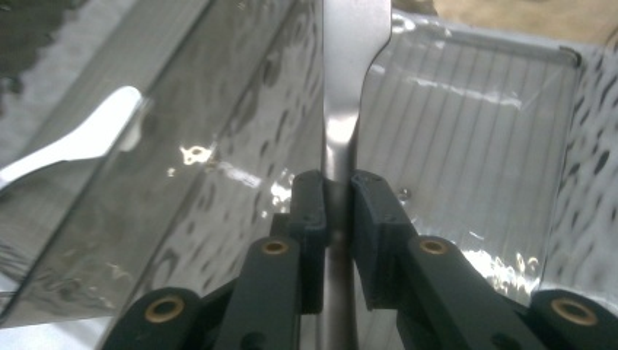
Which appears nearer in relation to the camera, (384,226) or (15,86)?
(384,226)

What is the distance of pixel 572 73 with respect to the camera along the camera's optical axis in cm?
19.4

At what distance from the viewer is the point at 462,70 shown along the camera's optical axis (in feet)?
0.673

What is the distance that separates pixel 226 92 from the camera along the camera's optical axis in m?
0.188

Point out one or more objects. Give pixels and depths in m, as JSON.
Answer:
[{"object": "knife", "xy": [349, 72], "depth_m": 0.081}]

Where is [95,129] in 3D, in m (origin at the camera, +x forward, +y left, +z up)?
(0.213, 0.144, 0.031)

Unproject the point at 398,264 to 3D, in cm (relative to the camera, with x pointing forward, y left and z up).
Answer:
(7.1, -2.0, -2.0)

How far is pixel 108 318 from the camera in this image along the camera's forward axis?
18.1 centimetres

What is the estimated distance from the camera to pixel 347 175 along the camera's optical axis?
0.087 meters

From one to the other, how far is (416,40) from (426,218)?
0.411 feet

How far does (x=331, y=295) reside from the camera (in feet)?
0.292

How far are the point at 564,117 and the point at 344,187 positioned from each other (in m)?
0.176

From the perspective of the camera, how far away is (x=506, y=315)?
48mm

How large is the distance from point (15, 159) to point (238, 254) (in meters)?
0.190

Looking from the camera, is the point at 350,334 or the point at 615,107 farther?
the point at 615,107

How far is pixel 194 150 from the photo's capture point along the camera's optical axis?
0.583 feet

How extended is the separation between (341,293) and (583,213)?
4.95 inches
